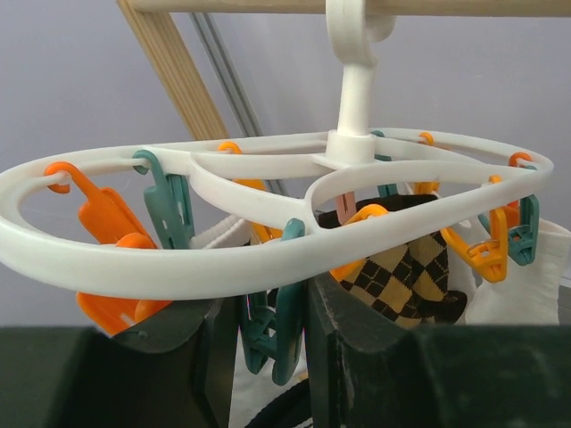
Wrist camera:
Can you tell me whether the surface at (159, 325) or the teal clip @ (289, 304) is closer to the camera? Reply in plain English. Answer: The nearer to the camera, of the surface at (159, 325) and the teal clip @ (289, 304), is the surface at (159, 325).
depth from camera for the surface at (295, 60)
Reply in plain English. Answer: The camera sees the surface at (295, 60) at a depth of 67.5 cm.
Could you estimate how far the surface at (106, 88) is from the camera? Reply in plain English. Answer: The surface at (106, 88) is at a depth of 63.2 cm.
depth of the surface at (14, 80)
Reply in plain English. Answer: The camera is separated from the surface at (14, 80) by 53.9 cm.
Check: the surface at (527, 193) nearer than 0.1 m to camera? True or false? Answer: false
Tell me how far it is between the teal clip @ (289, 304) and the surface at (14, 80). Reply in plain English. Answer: A string stretched from the teal clip @ (289, 304) to the surface at (14, 80) would measure 60.9 cm.
